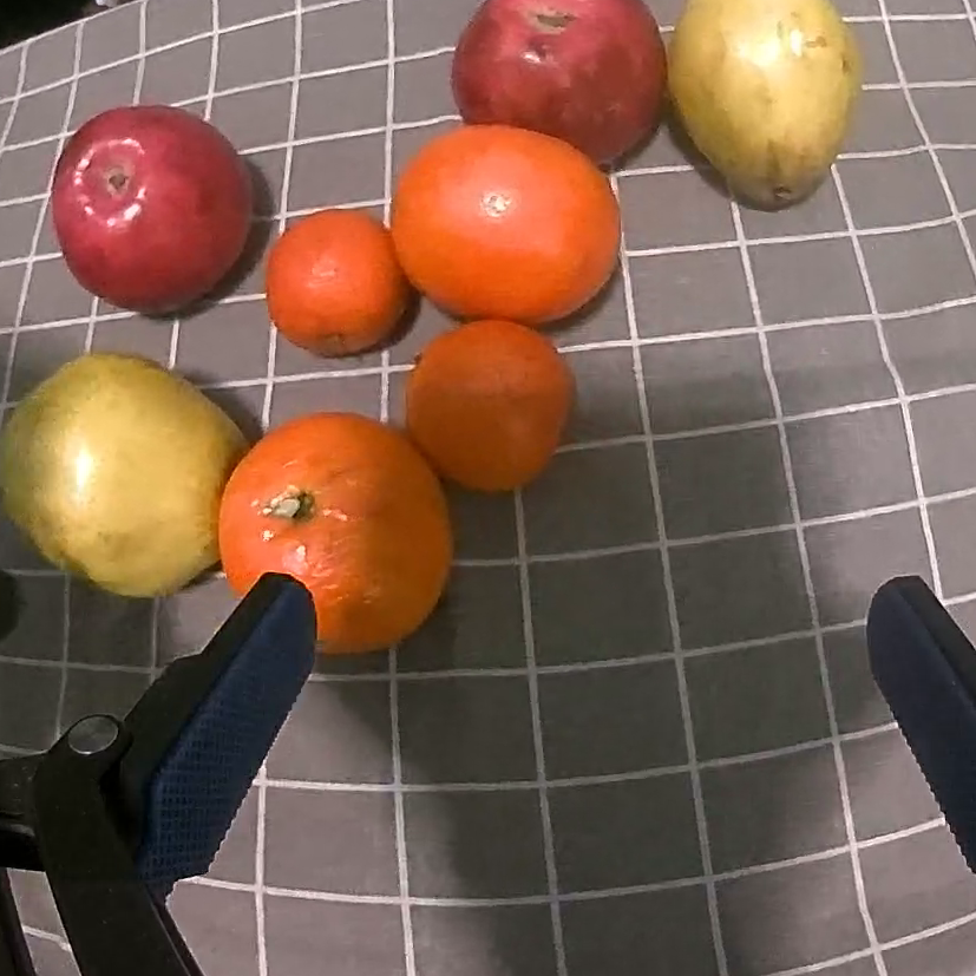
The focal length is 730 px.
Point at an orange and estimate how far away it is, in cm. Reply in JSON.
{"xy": [505, 220], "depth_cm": 18.1}
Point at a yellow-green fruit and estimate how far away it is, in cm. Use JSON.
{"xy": [118, 459], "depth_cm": 15.7}
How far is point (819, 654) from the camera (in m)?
0.189
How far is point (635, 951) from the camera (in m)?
0.145
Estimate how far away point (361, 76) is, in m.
0.258
